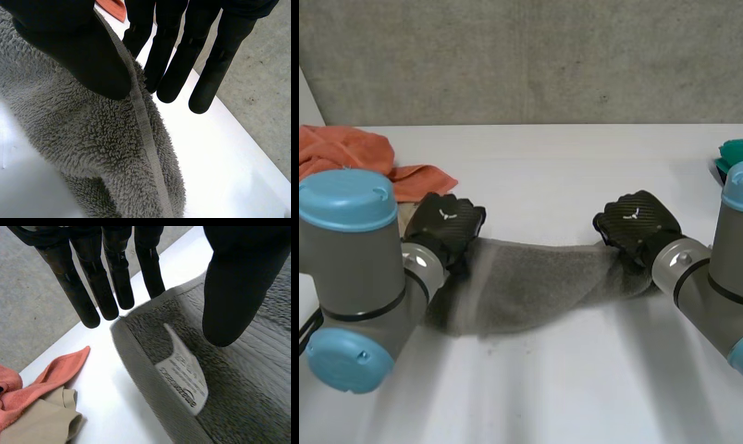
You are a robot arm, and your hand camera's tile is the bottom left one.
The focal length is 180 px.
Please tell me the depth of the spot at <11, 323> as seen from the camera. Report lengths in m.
0.545
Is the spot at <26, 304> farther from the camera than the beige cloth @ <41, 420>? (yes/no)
Yes.
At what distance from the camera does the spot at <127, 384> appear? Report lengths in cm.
24.7
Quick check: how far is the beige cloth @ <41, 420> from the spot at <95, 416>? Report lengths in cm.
6.9
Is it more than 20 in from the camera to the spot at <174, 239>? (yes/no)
Yes.
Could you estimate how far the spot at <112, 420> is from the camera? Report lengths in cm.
21.3
